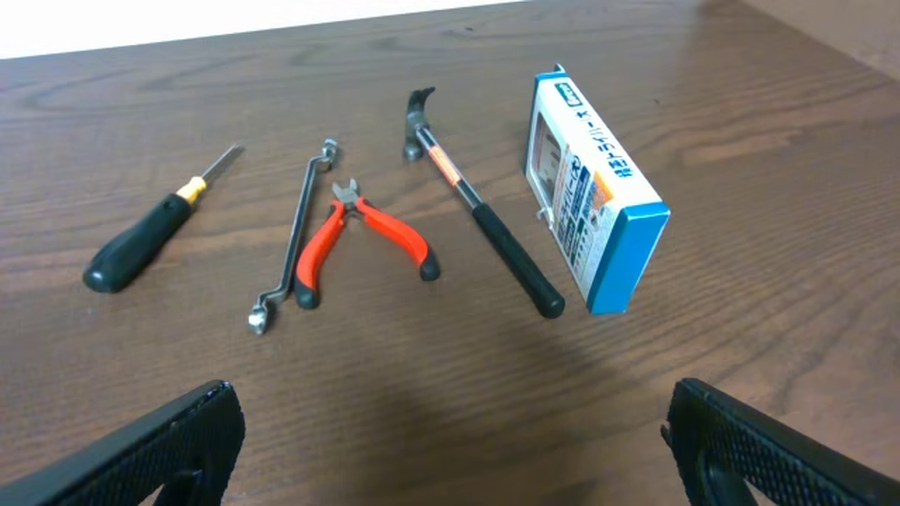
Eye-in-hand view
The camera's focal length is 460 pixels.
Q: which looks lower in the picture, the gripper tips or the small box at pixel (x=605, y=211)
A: In the picture, the gripper tips appear lower than the small box at pixel (x=605, y=211).
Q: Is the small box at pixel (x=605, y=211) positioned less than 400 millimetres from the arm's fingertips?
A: yes
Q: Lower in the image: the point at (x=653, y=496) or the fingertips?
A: In the image, the point at (x=653, y=496) appears lower than the fingertips.
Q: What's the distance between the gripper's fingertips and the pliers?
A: 227 millimetres, roughly.
